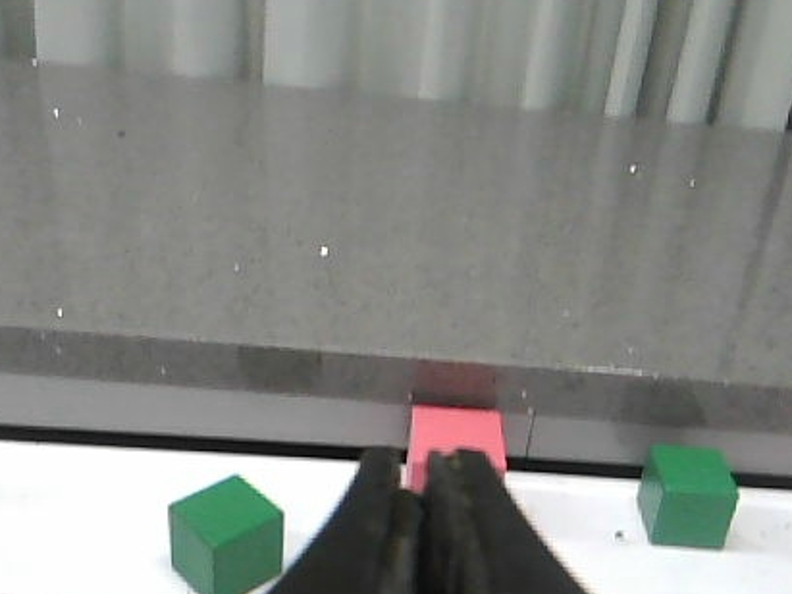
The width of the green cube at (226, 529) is 7.3 centimetres.
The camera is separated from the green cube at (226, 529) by 53.4 centimetres.
